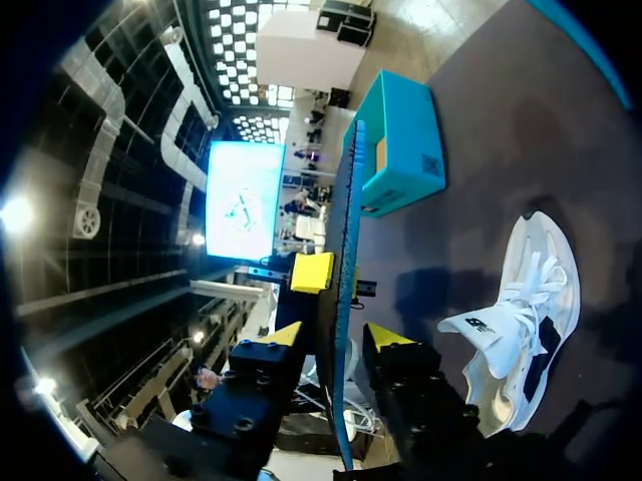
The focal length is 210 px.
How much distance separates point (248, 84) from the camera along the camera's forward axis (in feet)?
14.678

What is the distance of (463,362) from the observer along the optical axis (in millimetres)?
270

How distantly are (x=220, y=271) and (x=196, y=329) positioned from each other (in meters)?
2.099

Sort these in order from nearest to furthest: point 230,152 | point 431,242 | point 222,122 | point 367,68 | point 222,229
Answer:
point 431,242
point 230,152
point 222,229
point 367,68
point 222,122

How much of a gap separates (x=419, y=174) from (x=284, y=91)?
6744 millimetres

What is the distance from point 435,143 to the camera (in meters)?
0.374

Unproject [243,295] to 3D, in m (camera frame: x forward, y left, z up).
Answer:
(5.395, 2.561, -1.360)

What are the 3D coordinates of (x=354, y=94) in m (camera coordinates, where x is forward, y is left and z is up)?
(4.058, -0.464, 3.606)

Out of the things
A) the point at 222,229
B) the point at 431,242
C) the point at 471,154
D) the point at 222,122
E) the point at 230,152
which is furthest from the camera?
the point at 222,122

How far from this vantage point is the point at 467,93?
27.5cm

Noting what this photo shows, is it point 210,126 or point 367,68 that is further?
point 210,126

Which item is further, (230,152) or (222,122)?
(222,122)

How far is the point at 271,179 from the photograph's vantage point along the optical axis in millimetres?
1540

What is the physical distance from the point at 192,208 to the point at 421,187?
6125 millimetres

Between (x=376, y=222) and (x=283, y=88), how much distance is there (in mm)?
6528

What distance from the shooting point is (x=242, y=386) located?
63 millimetres

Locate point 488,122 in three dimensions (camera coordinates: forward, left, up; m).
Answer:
(0.245, -0.264, 0.214)

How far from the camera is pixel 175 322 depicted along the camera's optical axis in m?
4.150

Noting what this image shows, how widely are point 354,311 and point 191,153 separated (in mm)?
5914

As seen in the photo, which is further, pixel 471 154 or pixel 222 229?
pixel 222 229

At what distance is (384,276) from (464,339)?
352 mm

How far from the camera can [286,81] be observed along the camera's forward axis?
4445 millimetres

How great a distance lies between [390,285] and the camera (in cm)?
57.6
